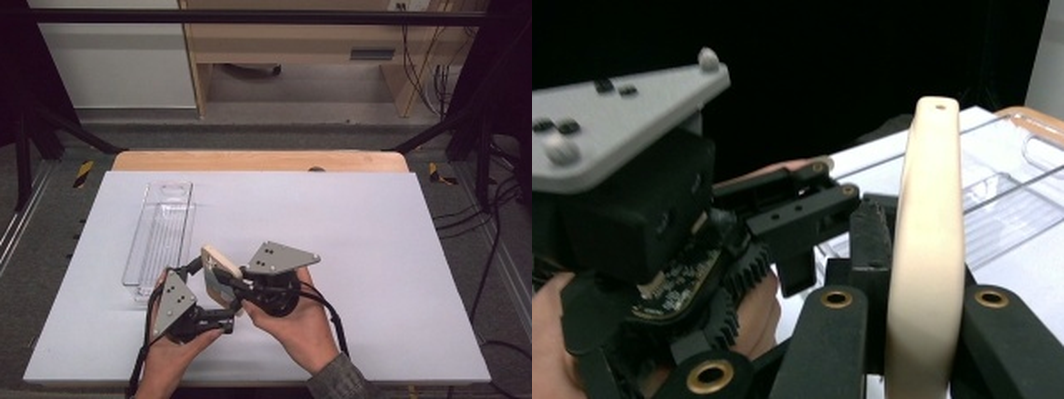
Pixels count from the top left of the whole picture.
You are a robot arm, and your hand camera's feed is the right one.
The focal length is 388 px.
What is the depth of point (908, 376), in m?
0.074
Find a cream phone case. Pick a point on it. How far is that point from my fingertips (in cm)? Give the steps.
Where the fingertips would meet: at (887, 243), depth ≈ 11.2 cm
Cream phone case: at (925, 267), depth ≈ 7.1 cm
Ahead = object depth − fingertip depth = 7.1 − 11.2 = -4.1 cm
Right of the fingertips ≈ 0.4 cm
Down from the fingertips ≈ 0.2 cm
Straight-line distance = √(ahead² + right² + down²) = √((-4.1)² + 0.4² + 0.2²) = 4.1 cm
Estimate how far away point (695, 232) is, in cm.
13.9
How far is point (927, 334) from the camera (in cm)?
6.9
